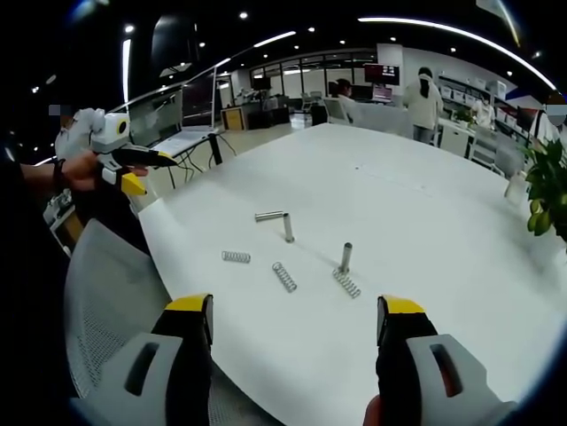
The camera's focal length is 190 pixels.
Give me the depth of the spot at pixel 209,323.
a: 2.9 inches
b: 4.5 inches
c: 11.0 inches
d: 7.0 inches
a
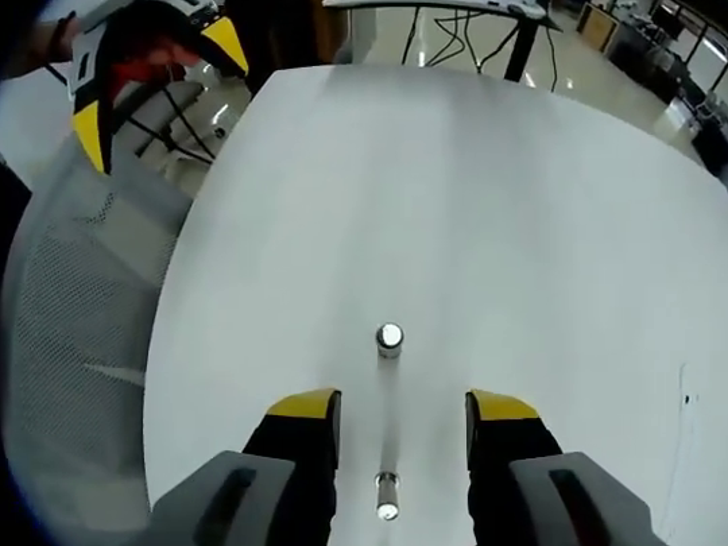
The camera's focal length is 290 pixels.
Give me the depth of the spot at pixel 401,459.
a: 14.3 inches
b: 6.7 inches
b
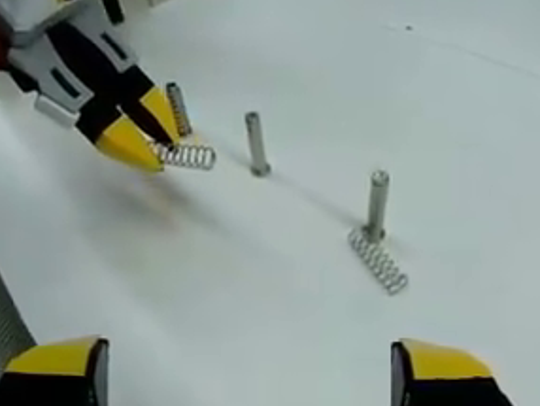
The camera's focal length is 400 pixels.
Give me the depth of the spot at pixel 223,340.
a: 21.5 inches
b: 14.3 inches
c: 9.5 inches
c
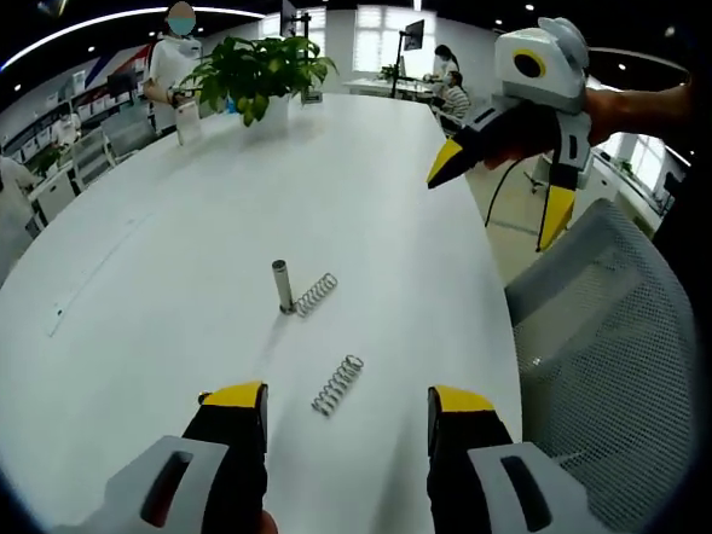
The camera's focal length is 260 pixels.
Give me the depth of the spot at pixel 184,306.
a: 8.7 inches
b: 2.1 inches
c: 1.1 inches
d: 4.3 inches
a
